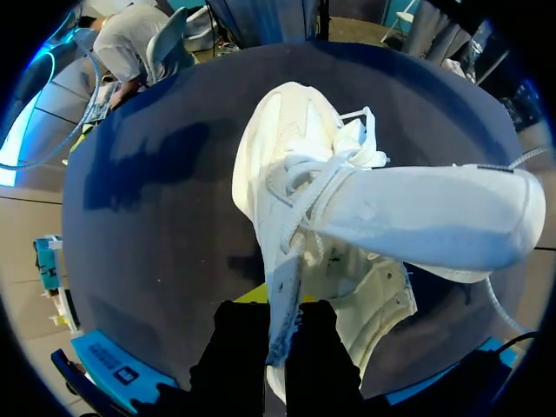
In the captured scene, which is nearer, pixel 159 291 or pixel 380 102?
pixel 380 102

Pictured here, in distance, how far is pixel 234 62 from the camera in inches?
9.19

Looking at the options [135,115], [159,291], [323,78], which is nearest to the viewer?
[323,78]

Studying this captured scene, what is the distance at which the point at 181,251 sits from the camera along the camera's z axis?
0.22m

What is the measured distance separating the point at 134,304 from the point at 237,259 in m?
0.26

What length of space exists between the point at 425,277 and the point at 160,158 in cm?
42.1

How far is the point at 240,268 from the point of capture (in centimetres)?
21.0

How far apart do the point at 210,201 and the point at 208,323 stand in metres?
0.17

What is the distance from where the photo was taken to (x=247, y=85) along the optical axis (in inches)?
8.85

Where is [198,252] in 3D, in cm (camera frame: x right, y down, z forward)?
(-10.1, 5.1, 22.0)

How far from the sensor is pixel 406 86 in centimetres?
18.6

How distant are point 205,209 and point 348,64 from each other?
0.31 m

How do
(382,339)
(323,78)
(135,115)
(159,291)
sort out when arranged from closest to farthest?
(382,339) → (323,78) → (159,291) → (135,115)

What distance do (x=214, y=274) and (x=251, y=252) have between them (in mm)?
60

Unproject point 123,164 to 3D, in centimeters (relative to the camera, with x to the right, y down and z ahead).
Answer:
(-30.0, -9.5, 25.9)

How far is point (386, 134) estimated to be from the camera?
19.0 centimetres

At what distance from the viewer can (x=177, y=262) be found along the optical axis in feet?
0.74

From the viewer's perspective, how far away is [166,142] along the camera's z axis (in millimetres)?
241

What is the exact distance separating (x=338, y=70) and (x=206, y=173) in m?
0.25

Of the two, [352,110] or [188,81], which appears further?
[188,81]

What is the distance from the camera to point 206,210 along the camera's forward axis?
221 millimetres

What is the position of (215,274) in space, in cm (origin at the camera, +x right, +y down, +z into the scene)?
(-7.6, 7.8, 21.4)
